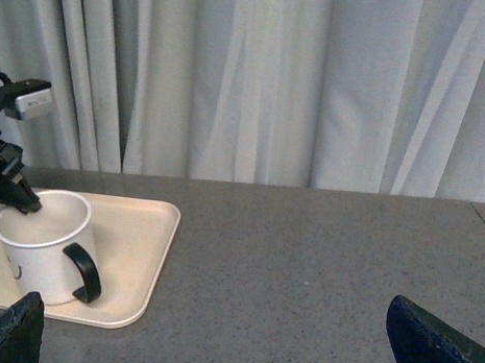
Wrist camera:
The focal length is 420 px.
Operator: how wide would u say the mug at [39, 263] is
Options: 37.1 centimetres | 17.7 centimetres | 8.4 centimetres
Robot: 8.4 centimetres
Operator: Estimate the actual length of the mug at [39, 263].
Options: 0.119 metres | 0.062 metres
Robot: 0.119 metres
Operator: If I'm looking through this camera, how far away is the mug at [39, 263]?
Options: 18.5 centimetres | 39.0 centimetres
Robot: 39.0 centimetres
